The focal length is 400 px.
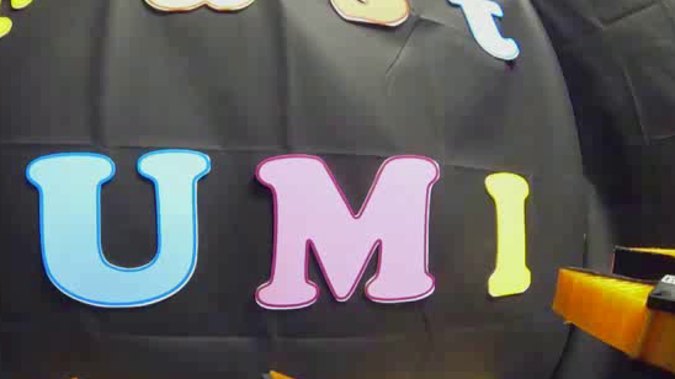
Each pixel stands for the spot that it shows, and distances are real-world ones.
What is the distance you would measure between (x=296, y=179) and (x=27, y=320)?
0.574 m

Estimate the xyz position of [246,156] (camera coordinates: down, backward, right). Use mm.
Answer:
(-65, -679, -157)

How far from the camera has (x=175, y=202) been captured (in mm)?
620

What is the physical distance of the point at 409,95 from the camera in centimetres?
83.0

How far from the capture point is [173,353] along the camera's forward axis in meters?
0.598

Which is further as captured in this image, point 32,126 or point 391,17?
point 391,17

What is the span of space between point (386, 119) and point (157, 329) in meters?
0.628

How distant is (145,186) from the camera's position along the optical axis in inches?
23.95

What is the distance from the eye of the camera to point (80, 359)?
53.0cm

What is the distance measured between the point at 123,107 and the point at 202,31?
0.231 m

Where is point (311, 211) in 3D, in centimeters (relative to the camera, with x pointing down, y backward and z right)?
(4.3, -69.8, -4.7)

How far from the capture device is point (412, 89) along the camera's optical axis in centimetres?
83.5

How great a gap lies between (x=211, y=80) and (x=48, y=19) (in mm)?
370

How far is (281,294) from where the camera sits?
2.197ft

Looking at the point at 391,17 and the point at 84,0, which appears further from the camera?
the point at 391,17

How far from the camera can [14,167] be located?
51.6cm

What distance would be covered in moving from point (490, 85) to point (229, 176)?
0.685m

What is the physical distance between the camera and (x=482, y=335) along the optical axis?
79.9 cm

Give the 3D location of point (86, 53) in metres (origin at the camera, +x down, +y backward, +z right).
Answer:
(-0.307, -0.588, -0.437)

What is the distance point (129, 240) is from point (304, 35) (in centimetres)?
55.8

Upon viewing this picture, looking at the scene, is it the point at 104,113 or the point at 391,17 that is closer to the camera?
the point at 104,113
